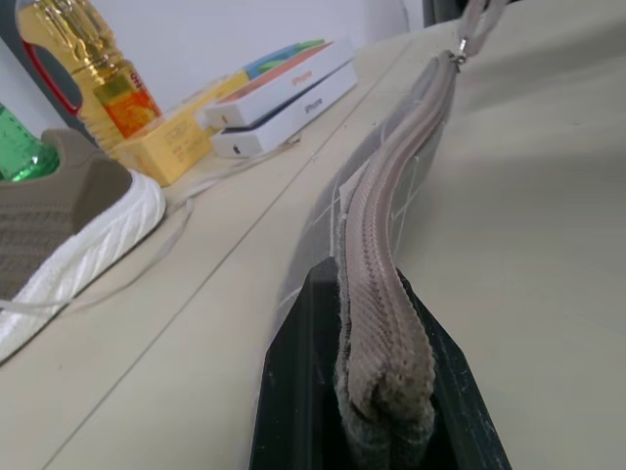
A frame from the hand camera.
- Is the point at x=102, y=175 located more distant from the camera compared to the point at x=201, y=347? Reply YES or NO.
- YES
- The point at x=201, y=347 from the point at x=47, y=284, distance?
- 6.4 in
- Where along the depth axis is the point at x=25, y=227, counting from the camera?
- 11.2 in
